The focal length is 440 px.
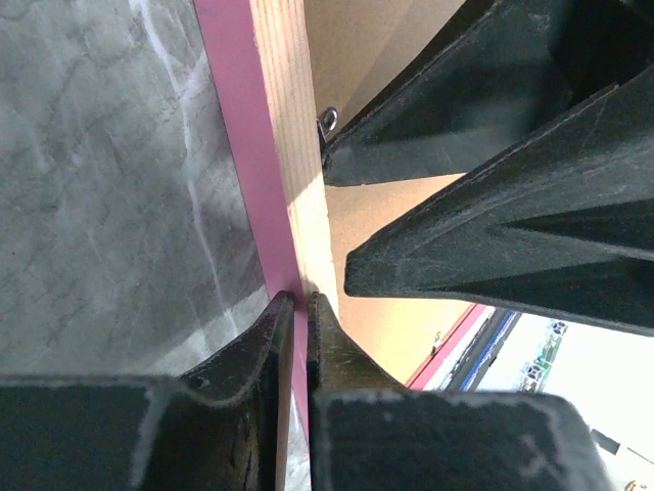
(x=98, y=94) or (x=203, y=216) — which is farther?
(x=203, y=216)

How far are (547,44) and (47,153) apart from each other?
0.12m

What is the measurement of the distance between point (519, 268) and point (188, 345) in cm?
10.0

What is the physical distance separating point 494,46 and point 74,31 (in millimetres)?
98

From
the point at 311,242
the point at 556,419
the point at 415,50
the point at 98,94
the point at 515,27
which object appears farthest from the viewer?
the point at 415,50

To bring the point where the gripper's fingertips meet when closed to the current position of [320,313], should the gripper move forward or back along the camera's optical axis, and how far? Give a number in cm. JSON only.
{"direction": "back", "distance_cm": 3.0}

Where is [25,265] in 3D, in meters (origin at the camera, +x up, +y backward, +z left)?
(-0.004, -0.093, 0.065)

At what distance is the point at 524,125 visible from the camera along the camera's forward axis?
0.443 feet

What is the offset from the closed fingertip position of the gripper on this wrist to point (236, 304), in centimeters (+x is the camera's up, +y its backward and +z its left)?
(-0.2, -0.1, 2.2)

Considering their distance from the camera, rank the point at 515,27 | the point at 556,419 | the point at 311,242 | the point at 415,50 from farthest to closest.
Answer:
the point at 415,50, the point at 311,242, the point at 515,27, the point at 556,419

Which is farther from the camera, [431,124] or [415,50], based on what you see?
[415,50]

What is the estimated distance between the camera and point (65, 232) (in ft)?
0.32

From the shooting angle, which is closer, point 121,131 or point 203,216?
point 121,131

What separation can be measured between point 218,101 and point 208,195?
0.084 feet

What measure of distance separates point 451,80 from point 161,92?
2.96 inches

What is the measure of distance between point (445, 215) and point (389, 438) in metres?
0.07

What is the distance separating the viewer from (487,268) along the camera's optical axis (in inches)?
4.07

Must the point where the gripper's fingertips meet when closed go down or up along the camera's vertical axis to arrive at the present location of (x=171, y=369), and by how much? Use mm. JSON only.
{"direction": "down", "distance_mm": 21}

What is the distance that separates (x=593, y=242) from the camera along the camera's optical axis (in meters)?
0.09

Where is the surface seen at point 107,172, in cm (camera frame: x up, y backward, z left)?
(1.7, -9.9, 5.0)

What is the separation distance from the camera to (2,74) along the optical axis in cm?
7.8

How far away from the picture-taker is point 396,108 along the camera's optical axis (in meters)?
0.12

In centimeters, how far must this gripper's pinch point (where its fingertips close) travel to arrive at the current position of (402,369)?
15.2

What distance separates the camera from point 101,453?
0.100 ft

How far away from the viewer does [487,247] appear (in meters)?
0.10

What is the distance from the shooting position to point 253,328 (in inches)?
4.19

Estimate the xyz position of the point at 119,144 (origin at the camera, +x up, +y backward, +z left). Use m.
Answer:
(0.023, -0.099, 0.047)
